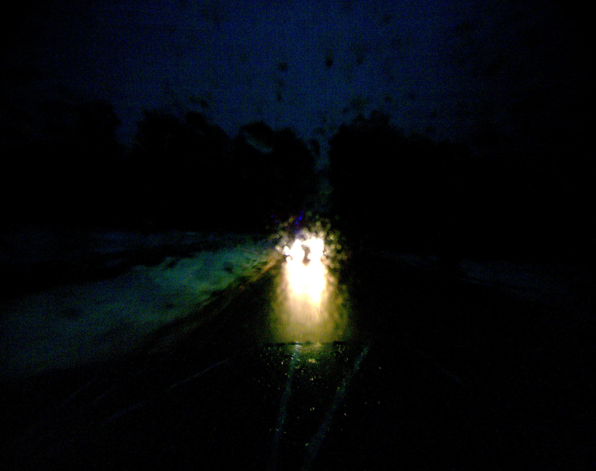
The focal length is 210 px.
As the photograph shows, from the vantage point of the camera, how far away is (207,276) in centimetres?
621

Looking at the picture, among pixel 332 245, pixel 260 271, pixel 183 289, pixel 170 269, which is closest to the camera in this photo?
pixel 183 289

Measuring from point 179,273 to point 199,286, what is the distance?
845mm

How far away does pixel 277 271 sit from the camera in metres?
9.77

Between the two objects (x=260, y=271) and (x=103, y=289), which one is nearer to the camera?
(x=103, y=289)

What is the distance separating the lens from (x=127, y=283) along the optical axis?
13.8 ft

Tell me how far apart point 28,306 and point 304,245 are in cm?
1349

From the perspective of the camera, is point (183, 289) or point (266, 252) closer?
point (183, 289)

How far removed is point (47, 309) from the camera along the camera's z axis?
9.58ft

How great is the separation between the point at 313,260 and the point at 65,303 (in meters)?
11.4

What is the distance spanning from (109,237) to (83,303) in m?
8.95

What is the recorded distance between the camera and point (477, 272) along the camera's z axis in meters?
15.0

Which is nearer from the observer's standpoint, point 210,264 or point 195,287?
point 195,287

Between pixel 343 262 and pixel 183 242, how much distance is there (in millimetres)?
8654

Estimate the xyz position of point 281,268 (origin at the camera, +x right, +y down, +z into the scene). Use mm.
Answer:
(-911, 1577, 10737)

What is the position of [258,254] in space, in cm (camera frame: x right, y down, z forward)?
(-245, 101, 1258)

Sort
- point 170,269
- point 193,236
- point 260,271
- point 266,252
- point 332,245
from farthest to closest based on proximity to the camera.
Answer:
1. point 332,245
2. point 193,236
3. point 266,252
4. point 260,271
5. point 170,269

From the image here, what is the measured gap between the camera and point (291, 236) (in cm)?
3673

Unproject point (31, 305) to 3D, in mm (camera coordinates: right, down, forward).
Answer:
(-3659, 925, 2861)

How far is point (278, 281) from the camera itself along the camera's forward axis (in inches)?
304

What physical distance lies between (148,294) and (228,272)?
2.99 metres

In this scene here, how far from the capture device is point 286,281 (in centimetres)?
766

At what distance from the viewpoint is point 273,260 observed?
41.6ft
